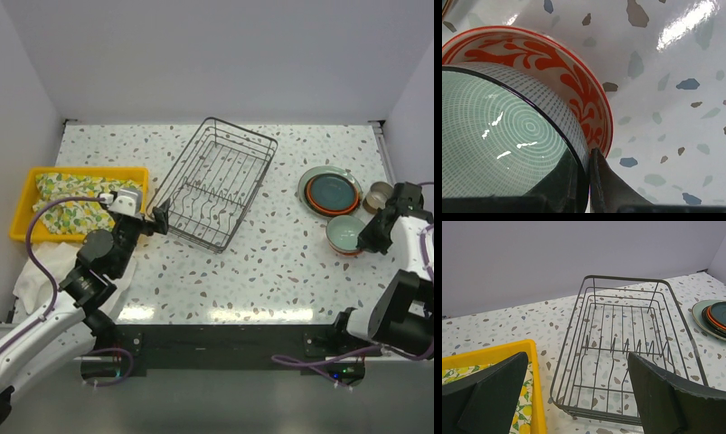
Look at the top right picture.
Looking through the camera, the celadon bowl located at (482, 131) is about 17.0 cm away.
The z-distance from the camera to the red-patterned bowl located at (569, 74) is 16.2 cm.
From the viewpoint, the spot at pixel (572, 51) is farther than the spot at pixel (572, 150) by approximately 7.4 cm.
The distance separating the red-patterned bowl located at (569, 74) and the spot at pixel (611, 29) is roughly 4.6 cm.
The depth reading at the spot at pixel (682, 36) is 17.3 cm.
